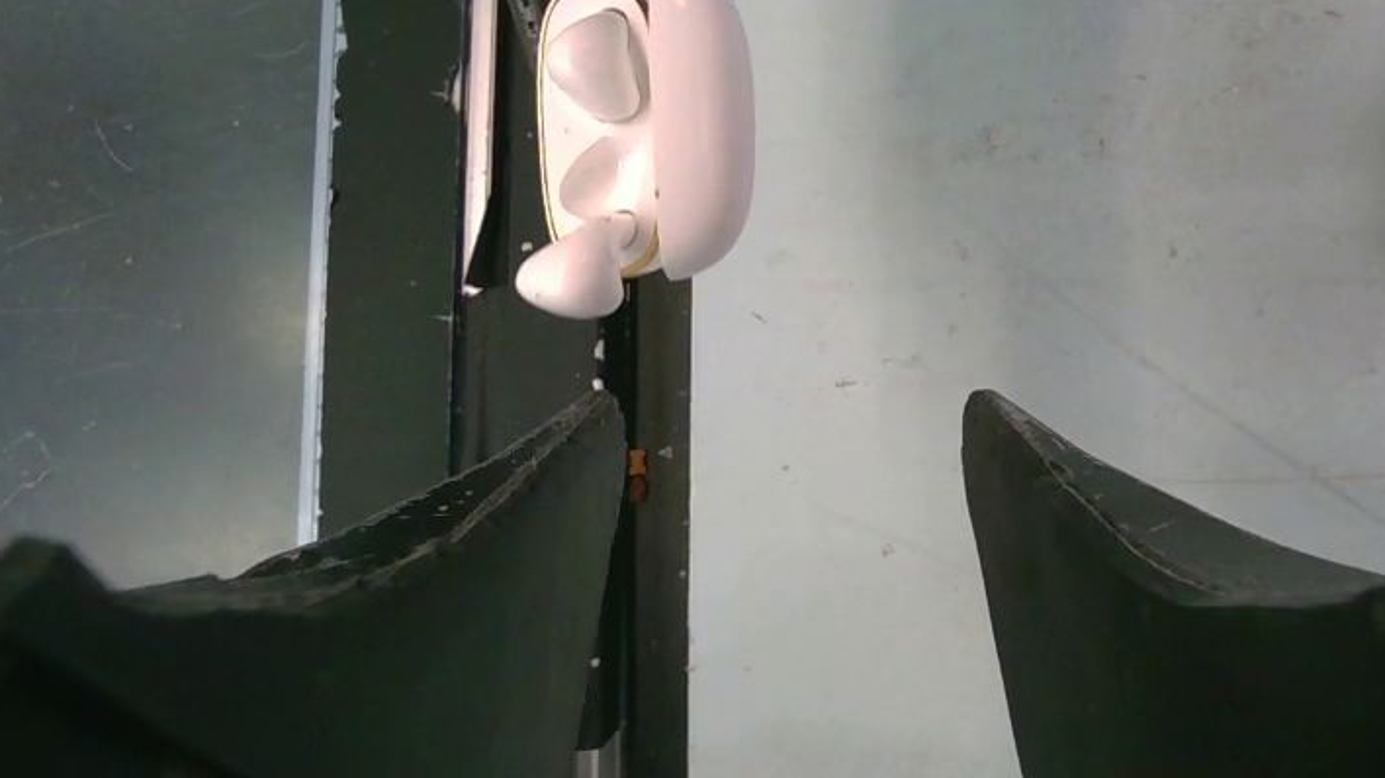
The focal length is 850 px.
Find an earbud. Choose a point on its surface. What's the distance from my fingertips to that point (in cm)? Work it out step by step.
Where the fingertips would meet: at (789, 411), depth ≈ 14.9 cm
Earbud: at (587, 53), depth ≈ 14.2 cm
Forward = object depth − fingertip depth = 14.2 − 14.9 = -0.7 cm
Right of the fingertips ≈ -3.4 cm
Down from the fingertips ≈ -6.1 cm
Total distance = √(forward² + right² + down²) = √((-0.7)² + (-3.4)² + (-6.1)²) = 7.0 cm
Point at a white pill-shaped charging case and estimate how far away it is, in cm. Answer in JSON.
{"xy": [623, 212], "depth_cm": 15.0}
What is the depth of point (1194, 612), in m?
0.06
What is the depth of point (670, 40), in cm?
13.1
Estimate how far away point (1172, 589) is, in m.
0.07
